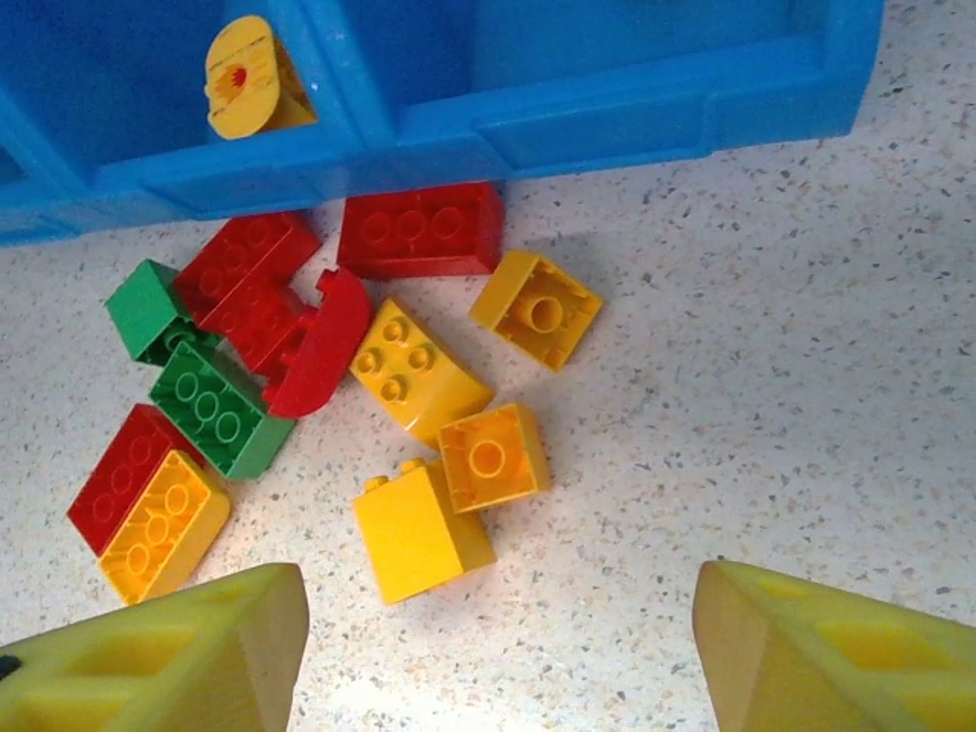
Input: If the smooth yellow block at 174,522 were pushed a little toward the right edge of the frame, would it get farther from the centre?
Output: no
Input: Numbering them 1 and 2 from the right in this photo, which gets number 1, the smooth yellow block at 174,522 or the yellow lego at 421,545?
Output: the yellow lego
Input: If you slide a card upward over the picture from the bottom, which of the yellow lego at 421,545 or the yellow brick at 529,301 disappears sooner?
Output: the yellow lego
